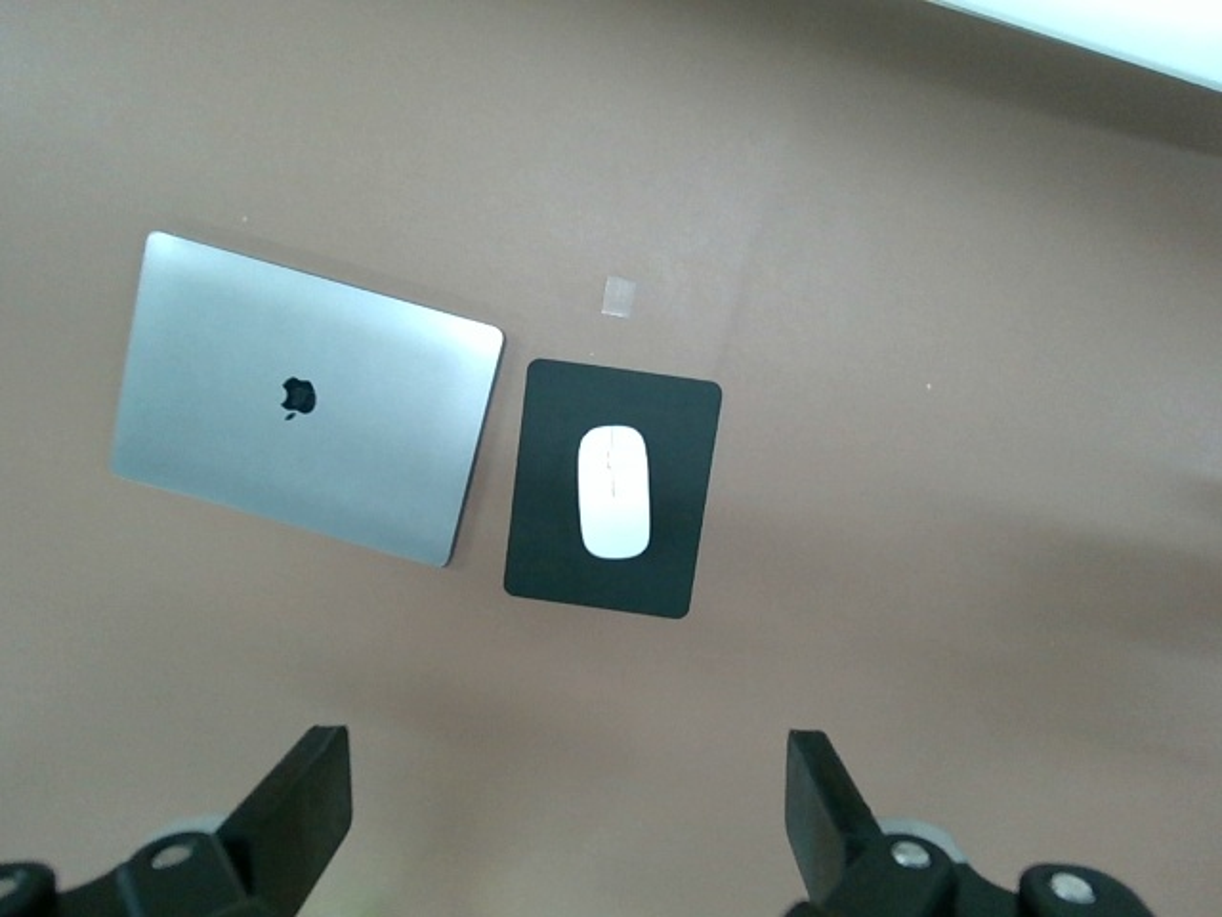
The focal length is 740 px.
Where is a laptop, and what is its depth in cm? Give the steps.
Pixel: (291, 396)
Edges: (128, 351), (475, 449)
Apparent span = √((475 - 128)² + (449 - 351)²) = 361 px
Real span ≈ 30.2 cm
Depth = focal length · real span / apparent span = 740 · 30.2 / 361 = 61.9 cm
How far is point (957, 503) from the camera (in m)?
0.624
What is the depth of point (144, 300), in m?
0.606
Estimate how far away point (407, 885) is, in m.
0.697
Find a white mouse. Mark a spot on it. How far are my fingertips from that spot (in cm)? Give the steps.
Where the fingertips would meet: pixel (570, 746), depth ≈ 16.4 cm
White mouse: pixel (613, 459), depth ≈ 61.7 cm
Forward = object depth - fingertip depth = 61.7 - 16.4 = 45.3 cm
Right of the fingertips ≈ 0.8 cm
Down from the fingertips ≈ -6.8 cm
Distance = √(forward² + right² + down²) = √(45.3² + 0.8² + (-6.8)²) = 45.8 cm
